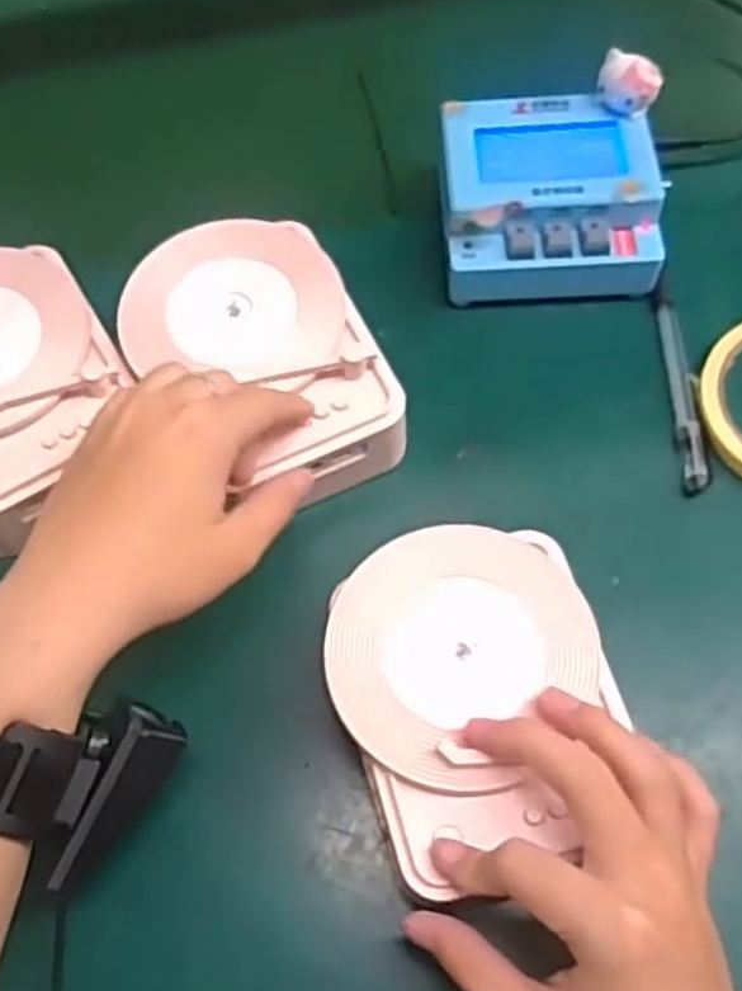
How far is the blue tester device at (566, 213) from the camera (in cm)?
47.8
